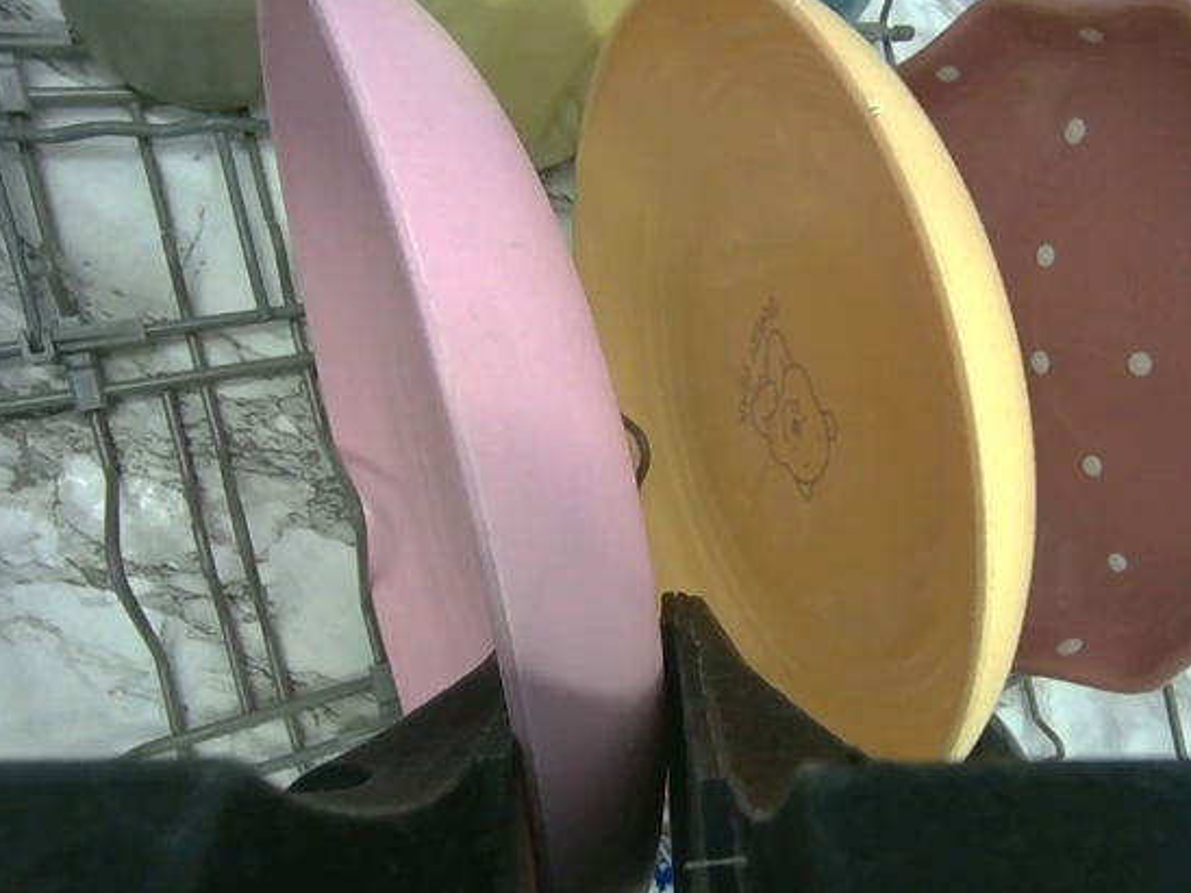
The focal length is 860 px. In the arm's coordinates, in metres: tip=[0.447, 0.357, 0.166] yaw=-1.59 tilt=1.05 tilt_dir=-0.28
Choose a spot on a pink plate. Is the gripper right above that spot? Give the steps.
Pink plate: at (1159, 185)
Spot straight below the gripper: (464, 617)
Offset right in the image ≈ 0.140 m
Offset up in the image ≈ 0.105 m
Image right, in the arm's axes = (cos(yaw), sin(yaw)) = (cos(-1.59), sin(-1.59)) = (-0.019, -1.000)
Image up, in the arm's axes = (-sin(yaw), cos(yaw)) = (1.000, -0.019)
Move = offset right × image right + offset up × image up = 0.140 × (-0.019, -1.000) + 0.105 × (1.000, -0.019) = (0.102, -0.142) m
Goal = tip + move = (0.447, 0.357) + (0.102, -0.142) = (0.549, 0.215) m
Distance to move = √(0.102² + (-0.142)²) = 0.175 m
Lined up (within 0.02 m)? 0.175 ≥ 0.02, so no
